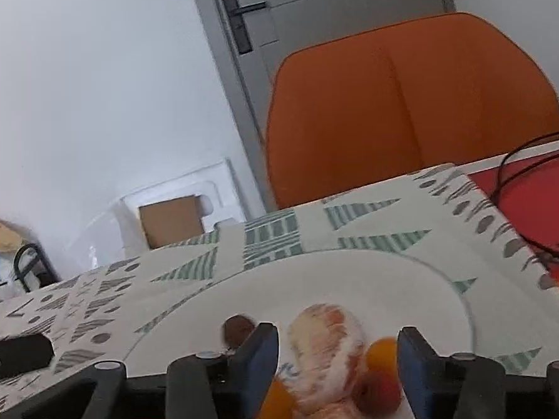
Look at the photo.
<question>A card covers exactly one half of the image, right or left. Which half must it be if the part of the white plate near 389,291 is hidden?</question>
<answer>right</answer>
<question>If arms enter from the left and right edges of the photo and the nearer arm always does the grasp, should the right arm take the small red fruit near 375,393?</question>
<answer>yes</answer>
